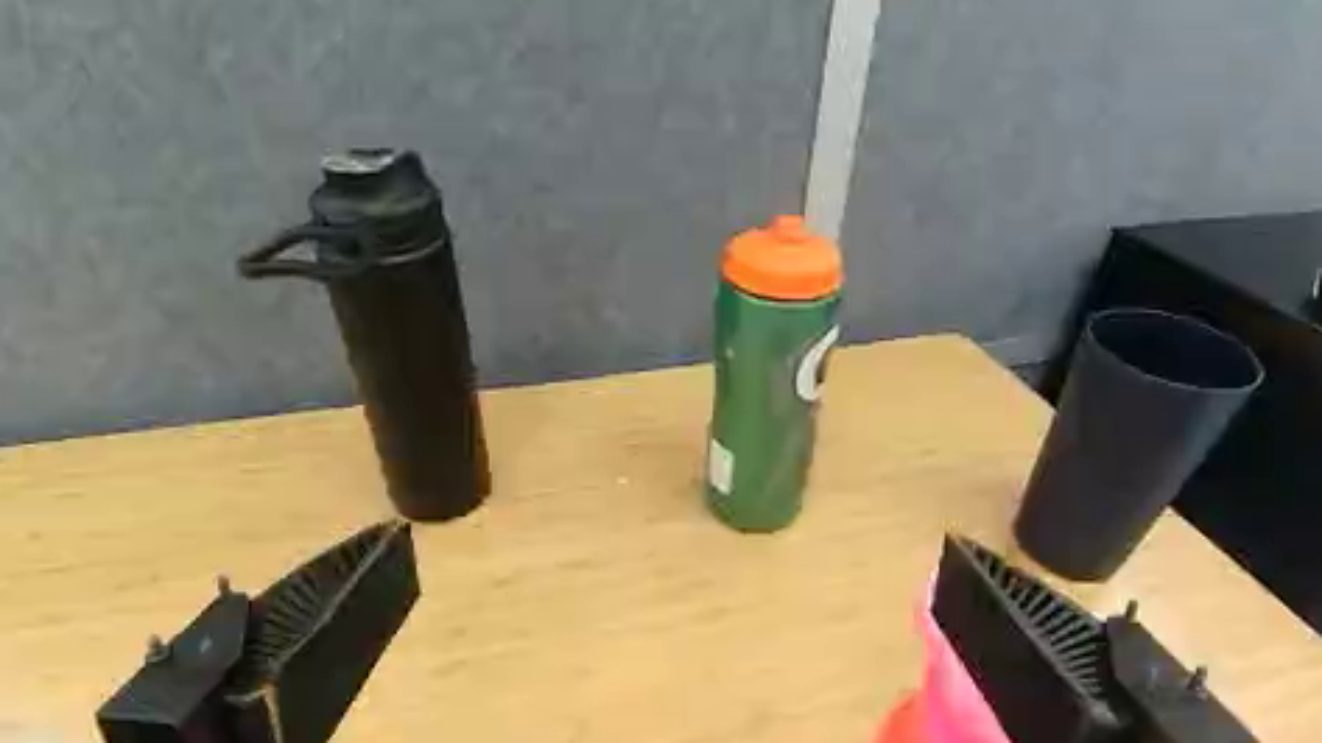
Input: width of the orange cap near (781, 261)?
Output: That'd be about 66 millimetres.
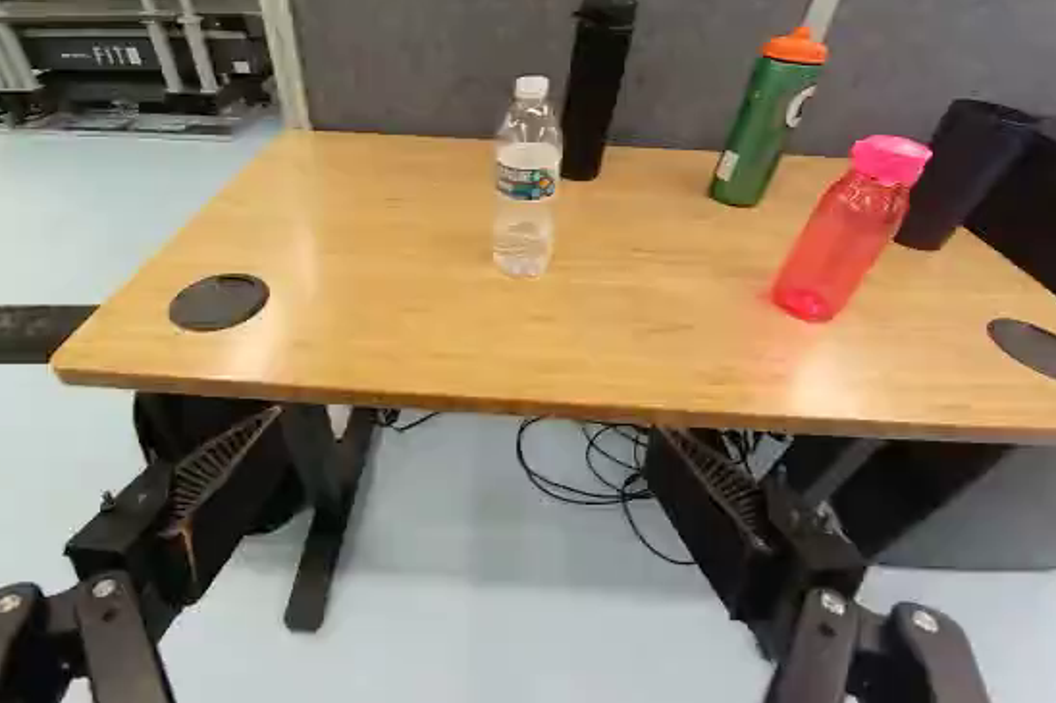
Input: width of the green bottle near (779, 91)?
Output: That'd be about 67 millimetres.
